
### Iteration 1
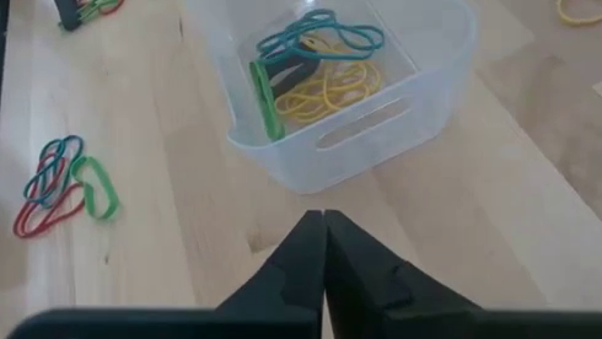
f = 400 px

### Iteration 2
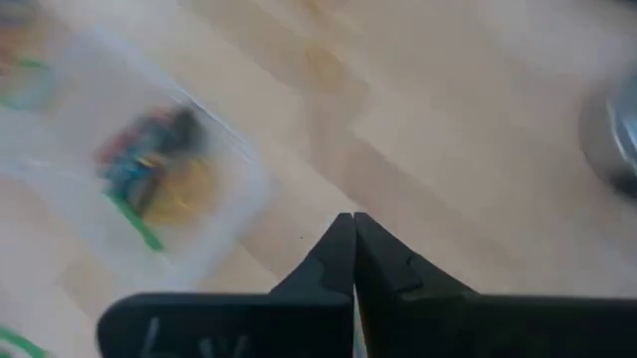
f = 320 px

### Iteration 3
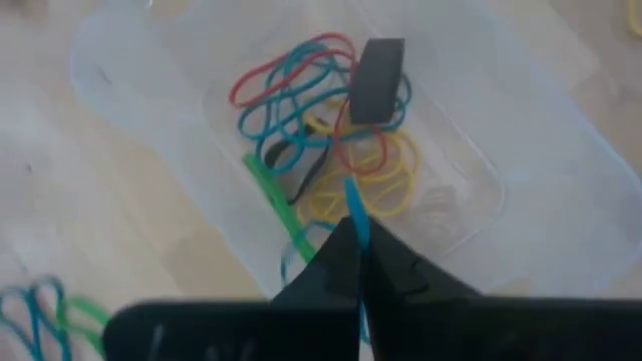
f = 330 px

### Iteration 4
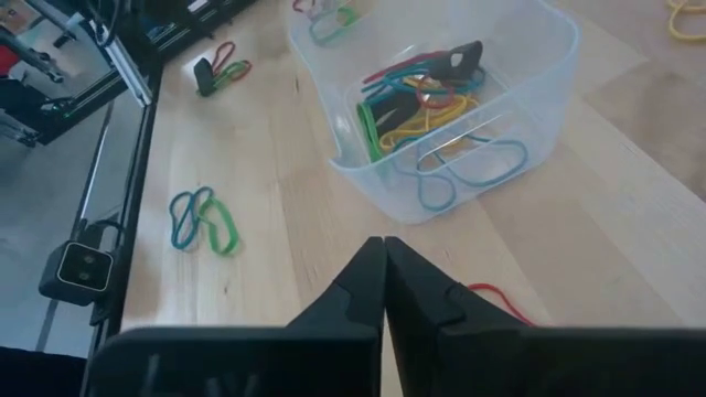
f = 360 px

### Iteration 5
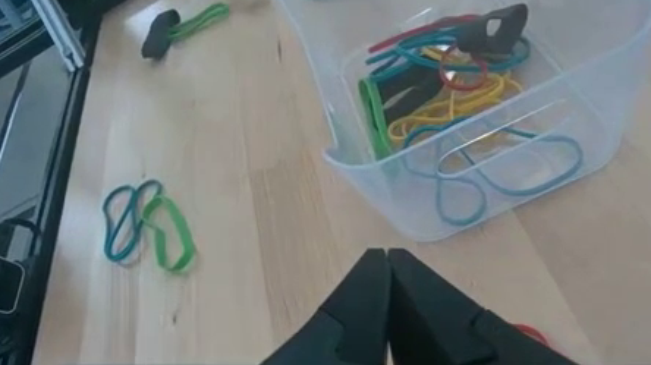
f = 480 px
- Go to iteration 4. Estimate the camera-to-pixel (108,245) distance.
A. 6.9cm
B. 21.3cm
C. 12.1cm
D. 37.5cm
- D
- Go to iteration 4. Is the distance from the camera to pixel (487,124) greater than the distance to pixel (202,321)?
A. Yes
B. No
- B
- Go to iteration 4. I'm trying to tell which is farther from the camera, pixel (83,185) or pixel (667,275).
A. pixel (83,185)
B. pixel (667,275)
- A
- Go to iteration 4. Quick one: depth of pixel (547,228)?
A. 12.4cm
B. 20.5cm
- B
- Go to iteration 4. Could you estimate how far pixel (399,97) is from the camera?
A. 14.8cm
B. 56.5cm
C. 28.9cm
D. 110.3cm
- C
